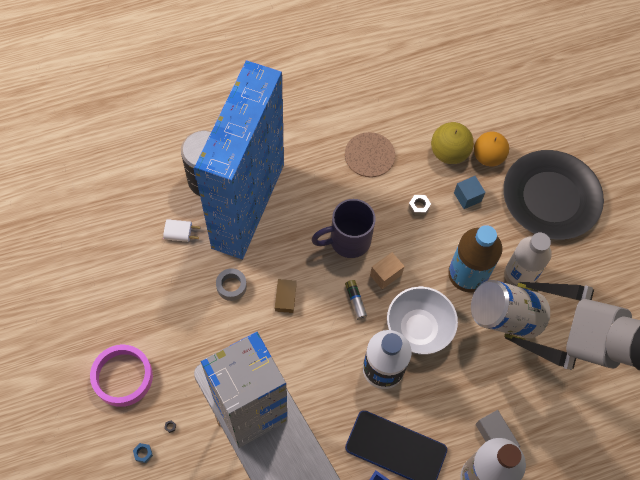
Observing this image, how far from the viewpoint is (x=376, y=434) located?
1366mm

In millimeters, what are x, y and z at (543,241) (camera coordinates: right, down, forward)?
(345, 2, 1367)

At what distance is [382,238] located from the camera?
1511 millimetres

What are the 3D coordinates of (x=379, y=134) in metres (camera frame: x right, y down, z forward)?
(0.107, -0.190, 1.591)

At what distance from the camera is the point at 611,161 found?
1.59 m

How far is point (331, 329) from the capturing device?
1.44 m

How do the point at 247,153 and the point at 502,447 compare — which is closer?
the point at 502,447

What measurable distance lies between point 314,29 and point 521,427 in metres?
0.82

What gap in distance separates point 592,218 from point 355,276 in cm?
42.3

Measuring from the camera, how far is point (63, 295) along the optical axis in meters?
1.45

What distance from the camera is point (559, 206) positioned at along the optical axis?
1541 millimetres

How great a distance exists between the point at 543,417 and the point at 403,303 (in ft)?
0.93

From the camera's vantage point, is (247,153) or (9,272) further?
(9,272)

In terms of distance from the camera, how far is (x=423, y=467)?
1347 mm

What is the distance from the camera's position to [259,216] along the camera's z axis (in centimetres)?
150.3

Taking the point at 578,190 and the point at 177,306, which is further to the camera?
the point at 578,190

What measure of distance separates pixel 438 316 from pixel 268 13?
68.1cm
